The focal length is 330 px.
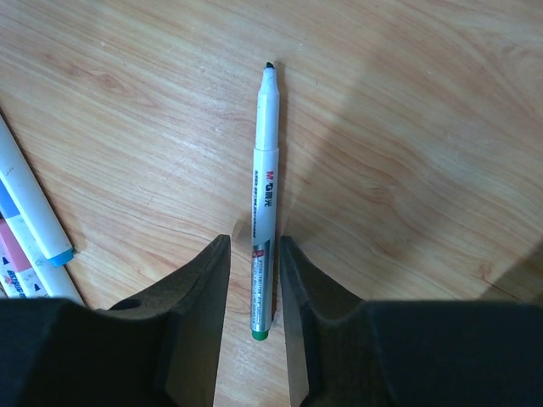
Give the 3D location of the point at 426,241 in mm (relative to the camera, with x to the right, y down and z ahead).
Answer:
(65, 16, 135)

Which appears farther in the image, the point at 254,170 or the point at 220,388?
the point at 220,388

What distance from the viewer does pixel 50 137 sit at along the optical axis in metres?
0.158

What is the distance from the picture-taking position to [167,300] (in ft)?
0.255

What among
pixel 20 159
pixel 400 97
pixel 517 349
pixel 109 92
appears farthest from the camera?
pixel 20 159

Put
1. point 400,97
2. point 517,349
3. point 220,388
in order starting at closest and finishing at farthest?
point 517,349 → point 400,97 → point 220,388

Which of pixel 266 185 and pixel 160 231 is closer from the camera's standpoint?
pixel 266 185

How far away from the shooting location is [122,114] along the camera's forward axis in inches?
5.66

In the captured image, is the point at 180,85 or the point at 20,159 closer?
the point at 180,85

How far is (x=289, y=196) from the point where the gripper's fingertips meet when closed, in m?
0.028

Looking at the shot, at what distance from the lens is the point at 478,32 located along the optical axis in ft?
0.336

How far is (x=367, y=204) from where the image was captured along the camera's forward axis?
135 millimetres

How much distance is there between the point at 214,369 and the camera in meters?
0.107

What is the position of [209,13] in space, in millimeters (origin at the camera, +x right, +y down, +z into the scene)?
(-22, -68, 118)

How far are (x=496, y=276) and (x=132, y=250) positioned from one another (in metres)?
0.171

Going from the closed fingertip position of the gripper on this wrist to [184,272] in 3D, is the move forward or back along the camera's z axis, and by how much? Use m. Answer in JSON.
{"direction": "back", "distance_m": 0.050}

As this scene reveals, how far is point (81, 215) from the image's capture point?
0.174 metres

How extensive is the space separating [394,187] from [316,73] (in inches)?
2.09

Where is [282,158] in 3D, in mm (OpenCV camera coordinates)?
(5, -17, 135)

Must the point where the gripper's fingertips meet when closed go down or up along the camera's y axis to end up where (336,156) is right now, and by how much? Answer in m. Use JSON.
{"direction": "up", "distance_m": 0.037}

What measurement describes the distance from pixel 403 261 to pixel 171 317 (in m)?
0.110

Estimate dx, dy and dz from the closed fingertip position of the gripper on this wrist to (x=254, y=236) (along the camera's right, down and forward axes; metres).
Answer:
(0.000, -0.004, -0.006)

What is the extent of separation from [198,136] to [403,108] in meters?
0.081

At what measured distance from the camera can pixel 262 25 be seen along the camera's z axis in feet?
0.381

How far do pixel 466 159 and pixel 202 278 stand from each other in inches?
3.97

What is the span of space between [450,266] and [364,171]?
55 mm

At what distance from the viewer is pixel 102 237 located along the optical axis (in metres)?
0.177
